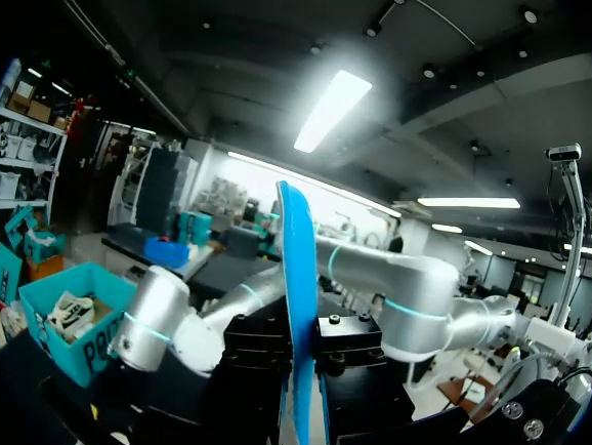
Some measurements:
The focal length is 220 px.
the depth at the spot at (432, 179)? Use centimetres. 456.5
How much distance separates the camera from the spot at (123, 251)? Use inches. 47.7
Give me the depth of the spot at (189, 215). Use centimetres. 191.8
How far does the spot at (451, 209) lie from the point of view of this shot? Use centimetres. 505.0
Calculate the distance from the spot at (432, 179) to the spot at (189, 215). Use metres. 5.258
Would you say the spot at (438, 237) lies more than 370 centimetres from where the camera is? yes
